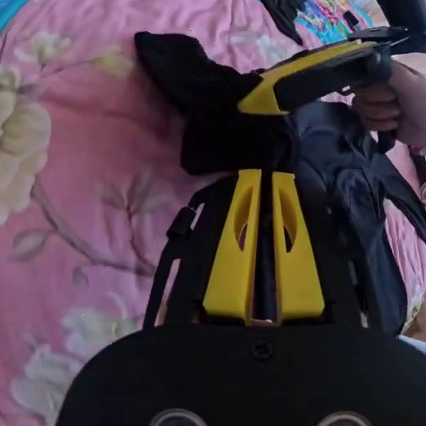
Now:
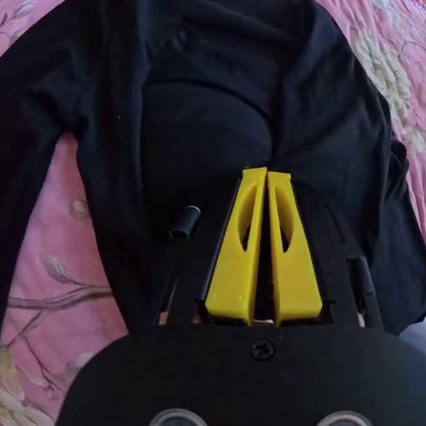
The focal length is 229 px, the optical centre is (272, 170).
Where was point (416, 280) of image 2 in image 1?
[395, 296]
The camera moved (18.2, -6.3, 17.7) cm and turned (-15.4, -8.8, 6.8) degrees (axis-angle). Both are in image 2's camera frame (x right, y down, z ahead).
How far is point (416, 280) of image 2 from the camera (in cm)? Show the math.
Same point in image 1: (395, 296)
Lens distortion: too large to triangulate
Estimated depth ≈ 39.4 cm
